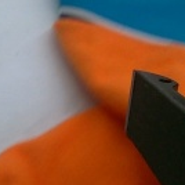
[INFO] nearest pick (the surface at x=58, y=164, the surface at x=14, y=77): The surface at x=58, y=164
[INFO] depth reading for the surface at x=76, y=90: 18.7 centimetres
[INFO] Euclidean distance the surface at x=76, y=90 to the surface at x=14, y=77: 3.9 centimetres
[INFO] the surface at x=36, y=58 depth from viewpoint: 19.4 centimetres
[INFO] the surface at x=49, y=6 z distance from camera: 22.4 centimetres
